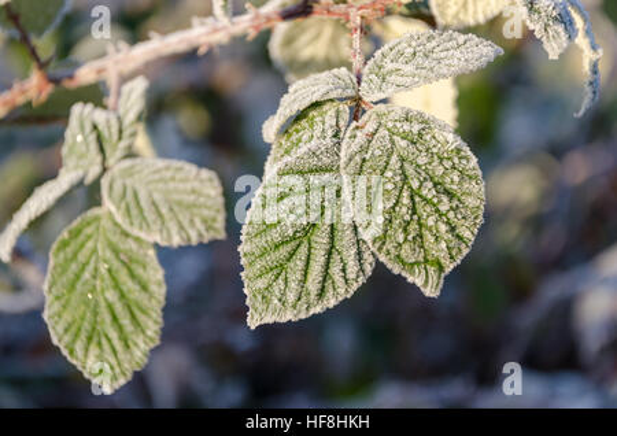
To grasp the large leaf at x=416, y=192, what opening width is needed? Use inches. Side to side, the width of the large leaf at x=416, y=192 is about 1.4 inches.
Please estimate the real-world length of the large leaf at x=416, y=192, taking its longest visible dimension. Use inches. The actual length of the large leaf at x=416, y=192 is close to 2.0 inches.
